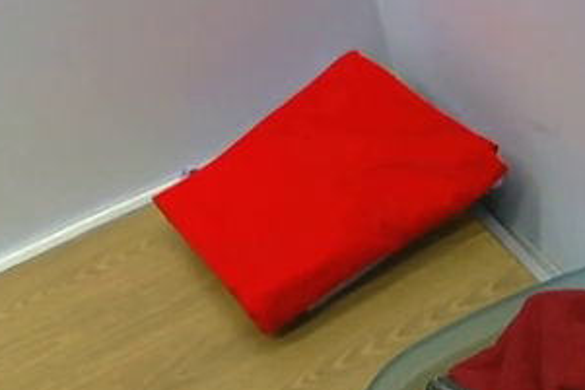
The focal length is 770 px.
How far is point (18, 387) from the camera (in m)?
0.65
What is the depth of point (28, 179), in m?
0.76
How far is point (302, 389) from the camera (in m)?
0.55
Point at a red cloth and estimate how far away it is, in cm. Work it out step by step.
Position in the image: (358, 167)
Endpoints: (216, 273), (435, 109)
Span in pixels = √((435 - 216)² + (273 - 109)²) = 274 px
Physical span ≈ 22.5 cm
Distance = focal length · physical span / span in pixels = 770 · 22.5 / 274 = 63.2 cm
